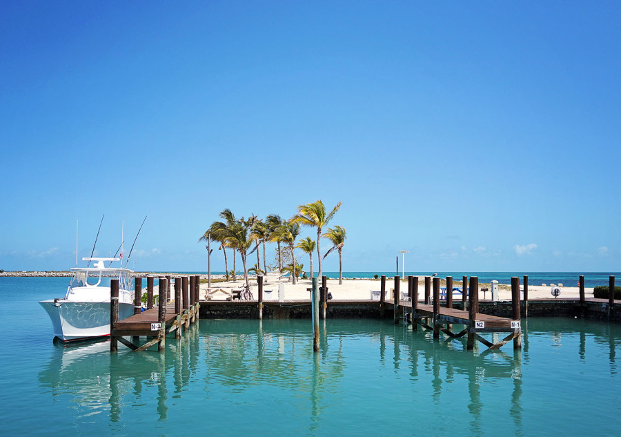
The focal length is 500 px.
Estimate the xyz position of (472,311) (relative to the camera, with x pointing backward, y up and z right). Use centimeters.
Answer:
(-2034, -374, 657)

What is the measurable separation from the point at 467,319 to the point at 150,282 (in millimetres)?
15845

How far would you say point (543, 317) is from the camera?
32938 millimetres

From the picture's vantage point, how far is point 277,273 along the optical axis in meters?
67.8

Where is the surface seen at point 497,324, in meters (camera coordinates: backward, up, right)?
(-19.72, -4.14, 7.32)

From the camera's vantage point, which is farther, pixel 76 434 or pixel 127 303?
pixel 127 303

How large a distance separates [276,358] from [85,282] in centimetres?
1078

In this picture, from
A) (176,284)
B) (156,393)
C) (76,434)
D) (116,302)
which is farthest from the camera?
(176,284)

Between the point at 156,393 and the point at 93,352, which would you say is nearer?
the point at 156,393

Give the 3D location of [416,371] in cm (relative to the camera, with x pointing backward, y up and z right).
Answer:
(-1794, -544, 378)

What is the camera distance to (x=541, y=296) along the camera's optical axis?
4006 cm

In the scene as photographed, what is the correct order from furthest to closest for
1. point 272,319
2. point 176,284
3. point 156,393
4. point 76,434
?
point 272,319
point 176,284
point 156,393
point 76,434

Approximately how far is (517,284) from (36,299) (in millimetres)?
51591

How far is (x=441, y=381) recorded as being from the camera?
16391mm

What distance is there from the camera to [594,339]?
82.4ft

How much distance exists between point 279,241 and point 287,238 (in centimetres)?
320

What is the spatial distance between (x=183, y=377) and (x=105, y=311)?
8.13 metres

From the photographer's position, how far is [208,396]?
47.2 ft

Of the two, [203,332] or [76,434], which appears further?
[203,332]

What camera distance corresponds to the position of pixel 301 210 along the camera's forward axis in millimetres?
46438

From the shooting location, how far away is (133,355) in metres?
20.0

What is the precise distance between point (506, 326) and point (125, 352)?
15246 millimetres

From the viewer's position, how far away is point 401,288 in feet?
145
